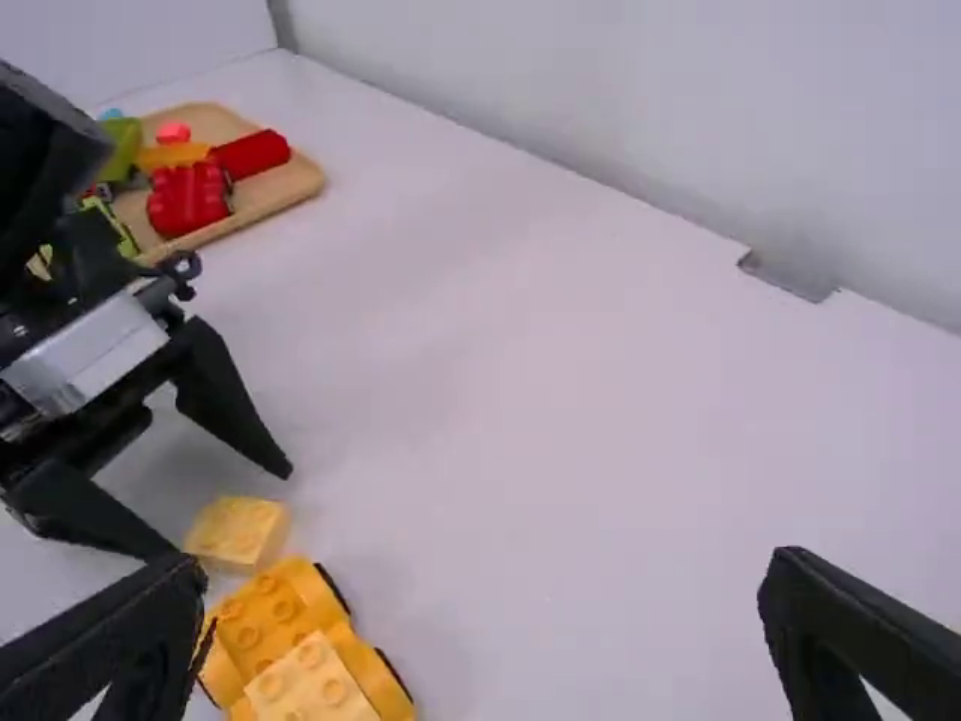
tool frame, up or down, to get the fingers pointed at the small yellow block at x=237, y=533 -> down
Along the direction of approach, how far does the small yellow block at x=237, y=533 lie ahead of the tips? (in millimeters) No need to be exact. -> around 139 millimeters
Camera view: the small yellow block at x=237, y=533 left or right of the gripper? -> left
